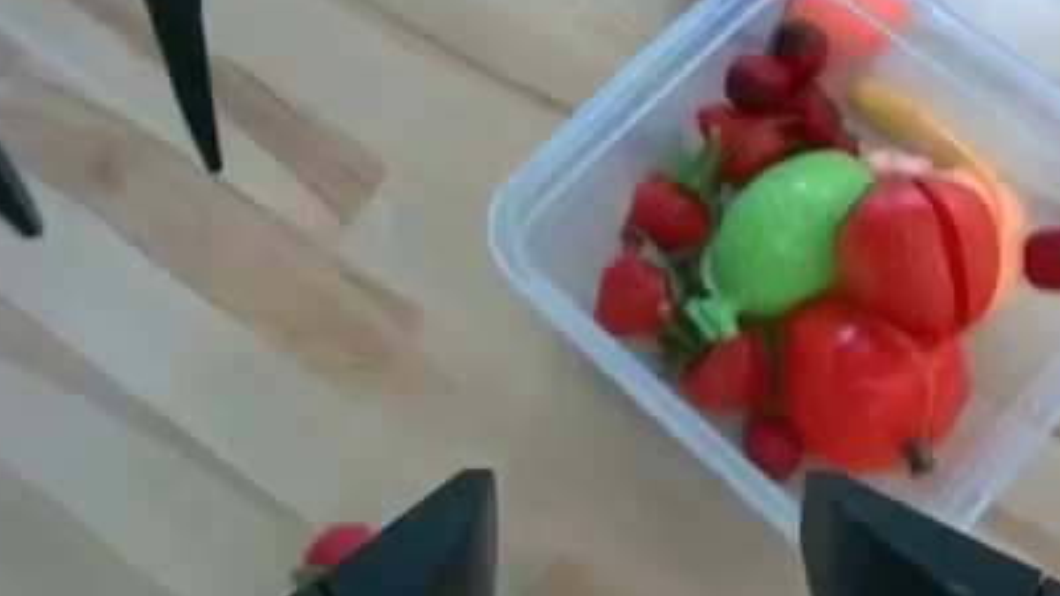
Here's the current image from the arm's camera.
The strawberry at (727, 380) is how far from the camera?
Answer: 11.4 inches
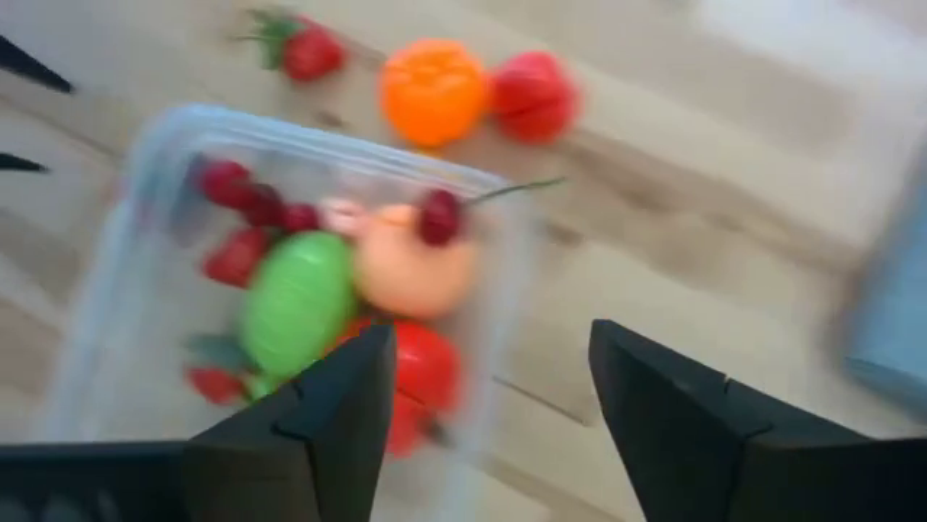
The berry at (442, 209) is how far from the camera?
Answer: 8.3 inches
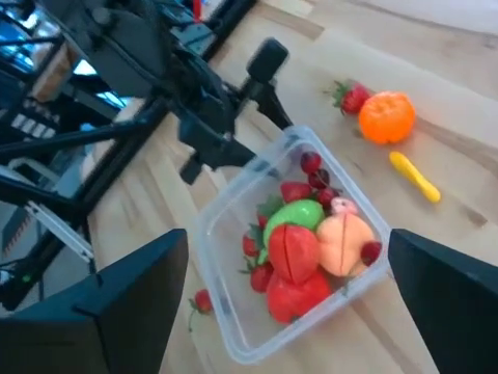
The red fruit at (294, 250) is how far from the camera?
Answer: 10.8 inches
